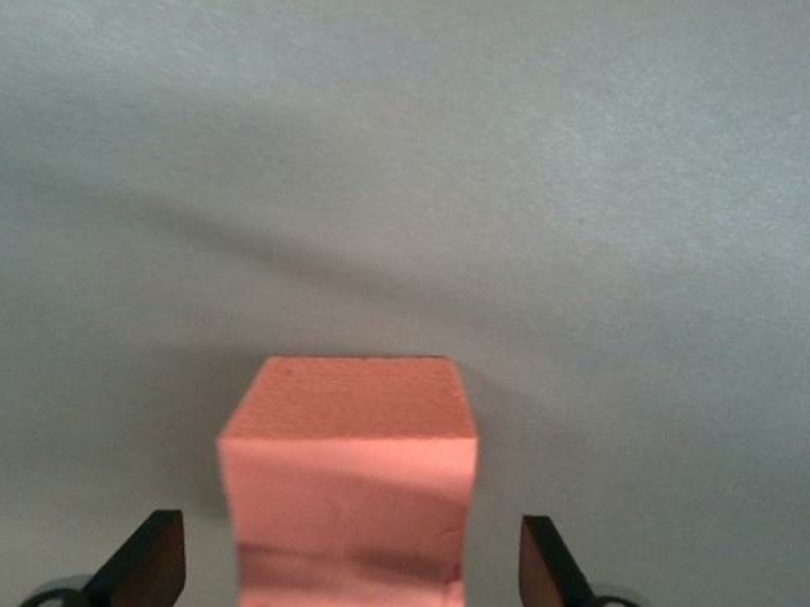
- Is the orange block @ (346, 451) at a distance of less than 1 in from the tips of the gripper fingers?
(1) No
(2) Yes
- (1)
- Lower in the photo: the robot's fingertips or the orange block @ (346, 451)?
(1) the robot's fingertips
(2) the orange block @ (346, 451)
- (1)
